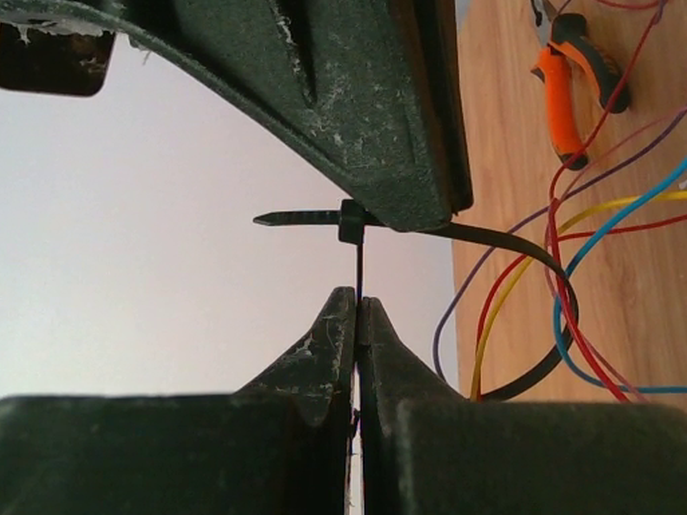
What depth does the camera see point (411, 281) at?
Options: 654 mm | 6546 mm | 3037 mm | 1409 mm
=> 654 mm
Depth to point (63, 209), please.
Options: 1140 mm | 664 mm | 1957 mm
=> 664 mm
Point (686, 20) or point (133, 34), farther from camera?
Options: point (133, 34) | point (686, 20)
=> point (686, 20)
